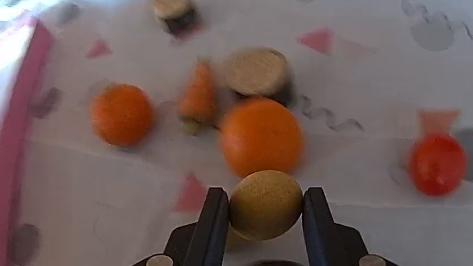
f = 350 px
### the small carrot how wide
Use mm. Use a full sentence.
The small carrot is approximately 21 millimeters in width.

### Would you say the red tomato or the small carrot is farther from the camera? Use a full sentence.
Of the red tomato and the small carrot, the one sitting further away is the small carrot.

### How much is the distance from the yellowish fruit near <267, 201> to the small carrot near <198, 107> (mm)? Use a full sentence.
distance from the yellowish fruit near <267, 201> to the small carrot near <198, 107> is roughly 96 millimeters

